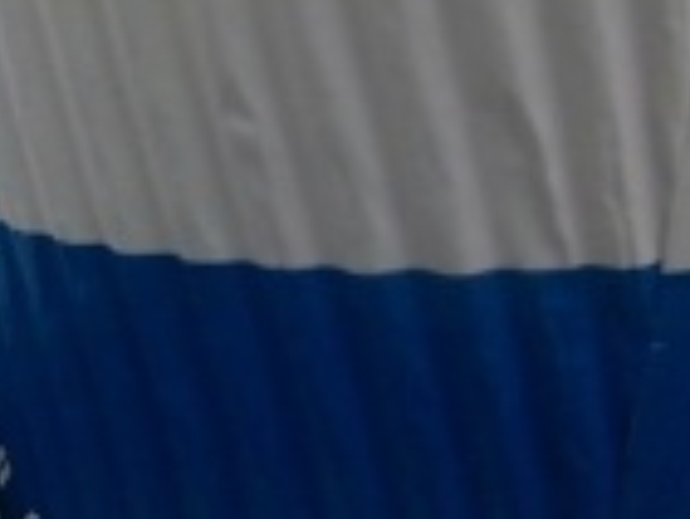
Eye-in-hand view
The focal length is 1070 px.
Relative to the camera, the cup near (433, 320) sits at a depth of 5.5cm.
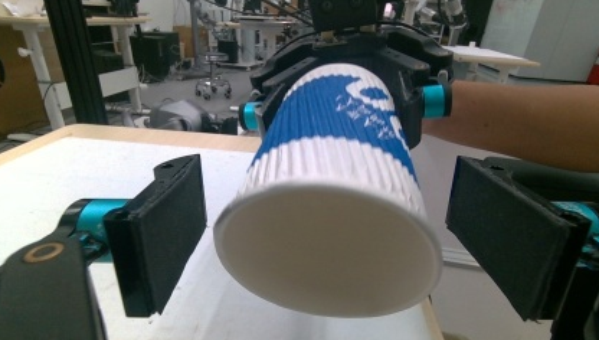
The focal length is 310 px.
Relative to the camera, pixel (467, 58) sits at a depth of 247.5cm.
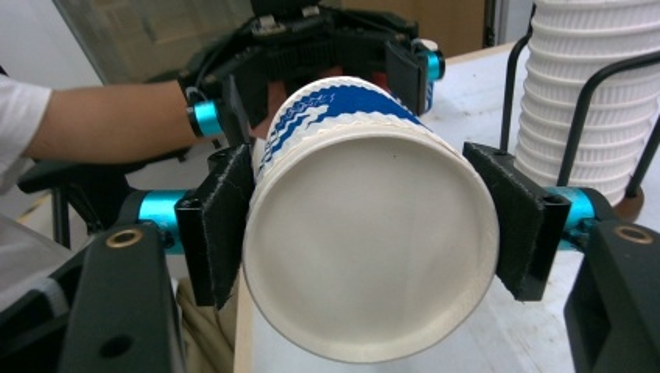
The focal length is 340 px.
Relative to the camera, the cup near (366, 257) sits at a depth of 7.8cm.
